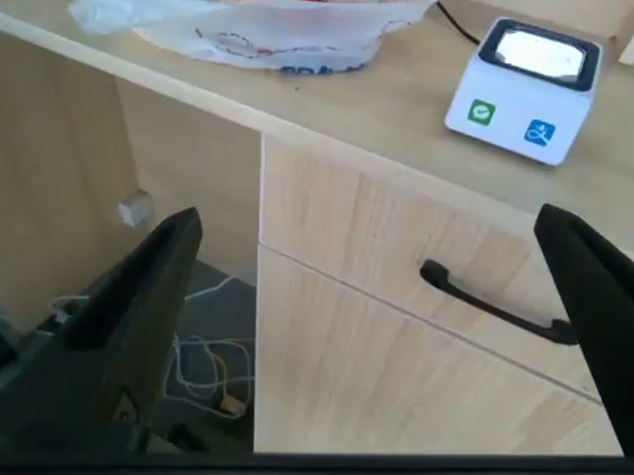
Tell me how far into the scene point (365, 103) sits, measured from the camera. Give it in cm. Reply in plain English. Seen from the camera, point (365, 103) lies at a depth of 37.8 centimeters.
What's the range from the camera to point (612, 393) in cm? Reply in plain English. Point (612, 393) is at a depth of 8.7 centimeters.
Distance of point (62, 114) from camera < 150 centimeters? Yep.
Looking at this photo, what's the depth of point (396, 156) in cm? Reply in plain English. In camera coordinates, point (396, 156) has a depth of 33.2 centimeters.
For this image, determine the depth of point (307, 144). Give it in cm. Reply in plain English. Relative to the camera, point (307, 144) sits at a depth of 34.4 centimeters.
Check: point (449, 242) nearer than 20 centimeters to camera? Nope.
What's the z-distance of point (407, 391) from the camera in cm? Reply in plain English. Measured from the camera, point (407, 391) is 50.3 centimeters away.
